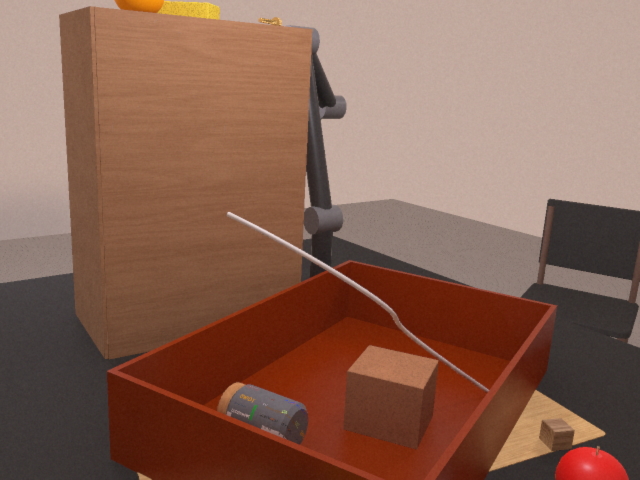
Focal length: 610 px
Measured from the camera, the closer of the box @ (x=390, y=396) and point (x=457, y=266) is the box @ (x=390, y=396).
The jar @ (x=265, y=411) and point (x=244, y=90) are 54.1 cm apart.
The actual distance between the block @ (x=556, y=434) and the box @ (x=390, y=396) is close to 22.9 cm.
